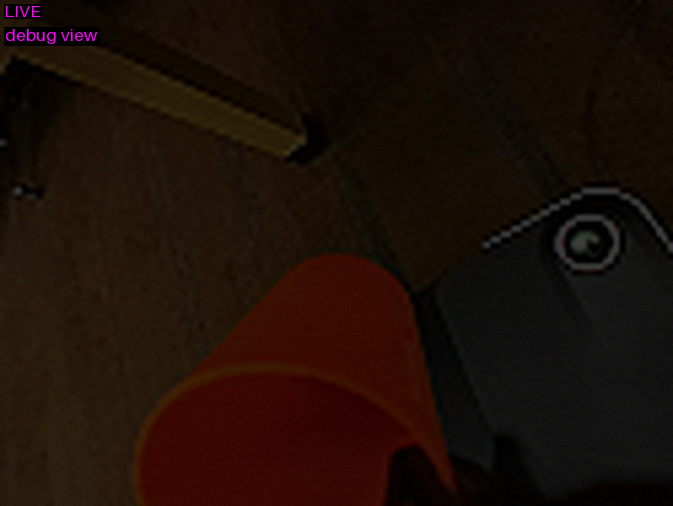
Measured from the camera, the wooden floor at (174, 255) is 1.45 m away.
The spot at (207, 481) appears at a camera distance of 0.14 m.
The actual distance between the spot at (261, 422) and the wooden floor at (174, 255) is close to 1.38 m.
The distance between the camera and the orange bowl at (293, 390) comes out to 0.16 m.
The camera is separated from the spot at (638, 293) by 0.41 m.
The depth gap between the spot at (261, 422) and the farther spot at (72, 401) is 1.66 m.
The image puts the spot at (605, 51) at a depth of 0.71 m.
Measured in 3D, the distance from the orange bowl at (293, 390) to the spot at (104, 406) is 1.72 m.
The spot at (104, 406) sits 1.63 m from the camera.
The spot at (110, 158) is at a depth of 1.82 m.
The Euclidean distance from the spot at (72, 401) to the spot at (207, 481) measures 1.97 m.
